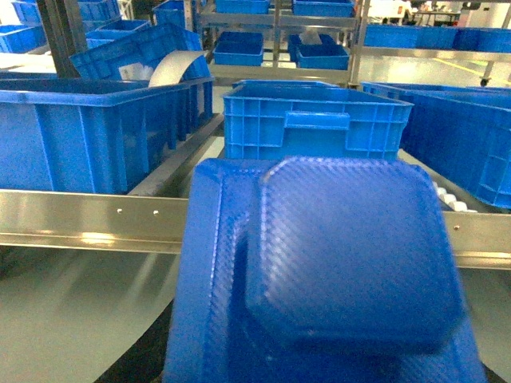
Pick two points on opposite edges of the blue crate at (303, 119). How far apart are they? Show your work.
Physical size ≈ 29.7 cm
Opposite edges: (225, 119), (406, 120)
Size in pixels = √((406 − 225)² + (120 − 119)²) = 181 px
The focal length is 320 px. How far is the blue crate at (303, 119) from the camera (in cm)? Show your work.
Depth = focal length × physical size / size in pixels = 320 × 29.7 / 181 = 52.5 cm
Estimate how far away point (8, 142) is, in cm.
47.1
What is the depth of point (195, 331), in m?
0.064
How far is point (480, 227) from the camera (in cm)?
50.5
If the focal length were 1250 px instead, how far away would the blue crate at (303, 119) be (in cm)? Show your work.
Depth = focal length × physical size / size in pixels = 1250 × 29.7 / 181 = 205.1 cm
